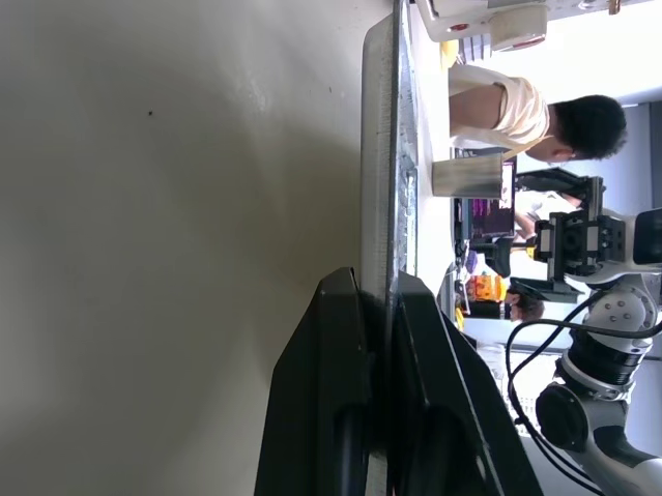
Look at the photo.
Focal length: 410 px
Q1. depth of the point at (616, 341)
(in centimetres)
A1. 38.4 centimetres

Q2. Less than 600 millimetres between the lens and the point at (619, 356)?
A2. yes

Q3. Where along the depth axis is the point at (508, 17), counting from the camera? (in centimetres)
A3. 30.2 centimetres

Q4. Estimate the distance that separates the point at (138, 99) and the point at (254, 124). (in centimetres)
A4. 3.6 centimetres

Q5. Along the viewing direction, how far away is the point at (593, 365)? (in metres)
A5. 0.399 metres

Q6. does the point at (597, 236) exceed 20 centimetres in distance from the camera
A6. yes

